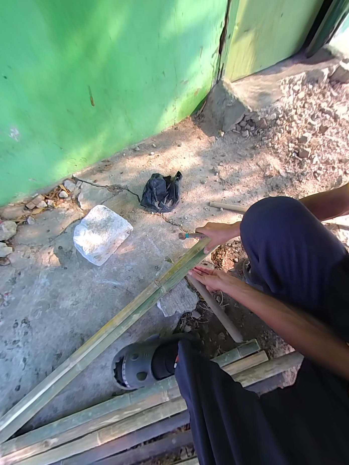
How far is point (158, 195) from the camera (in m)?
0.692
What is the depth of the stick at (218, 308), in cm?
52.7
